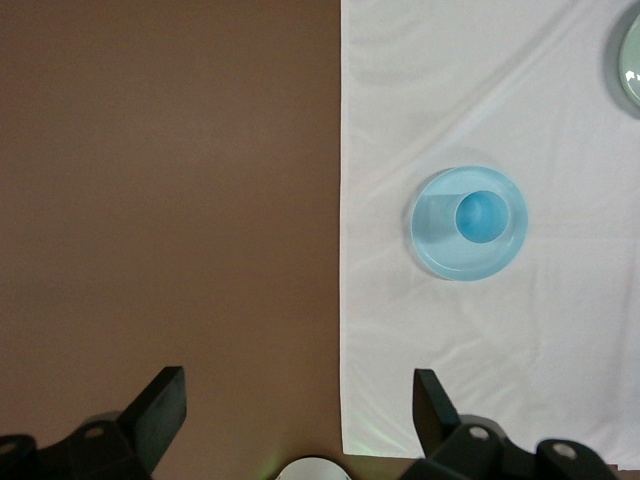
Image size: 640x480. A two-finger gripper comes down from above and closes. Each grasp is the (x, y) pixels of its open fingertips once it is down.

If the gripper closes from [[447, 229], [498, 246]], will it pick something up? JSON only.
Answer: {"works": true}

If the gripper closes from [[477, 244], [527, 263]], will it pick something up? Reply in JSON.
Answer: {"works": false, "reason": "finger_hits_object"}

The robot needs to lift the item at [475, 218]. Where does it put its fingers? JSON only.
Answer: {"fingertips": [[452, 237], [476, 184]]}

